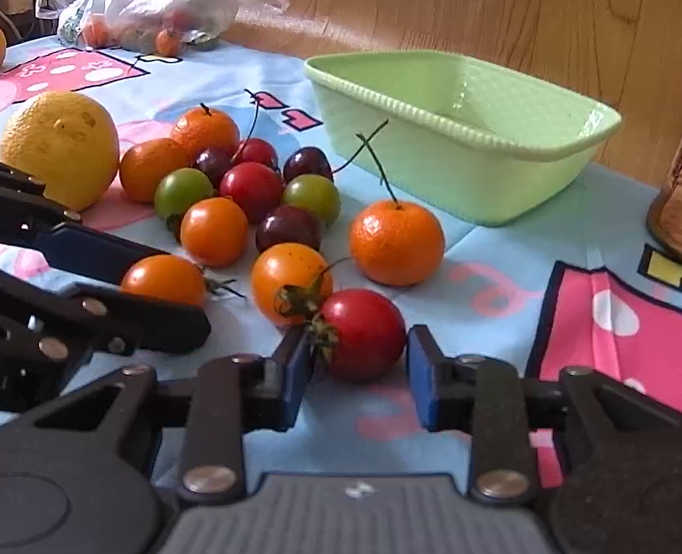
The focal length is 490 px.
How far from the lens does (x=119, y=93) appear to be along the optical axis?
0.378 m

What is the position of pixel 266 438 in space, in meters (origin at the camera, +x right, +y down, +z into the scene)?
(-0.023, 0.050, 0.145)

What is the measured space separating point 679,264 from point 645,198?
9.6cm

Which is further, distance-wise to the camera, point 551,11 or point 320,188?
point 551,11

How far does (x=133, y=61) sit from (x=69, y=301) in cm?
44.6

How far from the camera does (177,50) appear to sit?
49.2 centimetres

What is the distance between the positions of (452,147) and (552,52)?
0.242m

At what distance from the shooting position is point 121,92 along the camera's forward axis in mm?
382

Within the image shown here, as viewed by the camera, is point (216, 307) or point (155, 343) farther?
point (216, 307)

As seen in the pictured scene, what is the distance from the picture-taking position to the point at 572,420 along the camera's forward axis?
0.257 feet

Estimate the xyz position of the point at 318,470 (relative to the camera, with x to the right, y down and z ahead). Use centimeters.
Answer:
(-0.7, 5.7, 13.7)

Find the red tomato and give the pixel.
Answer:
(365, 334)

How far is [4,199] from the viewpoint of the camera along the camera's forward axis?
14.4 centimetres

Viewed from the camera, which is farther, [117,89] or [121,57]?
[121,57]

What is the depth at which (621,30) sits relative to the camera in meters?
0.324

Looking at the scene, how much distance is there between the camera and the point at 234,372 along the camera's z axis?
95 millimetres

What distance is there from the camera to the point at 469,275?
0.709 feet

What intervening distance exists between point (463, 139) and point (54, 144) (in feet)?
0.636
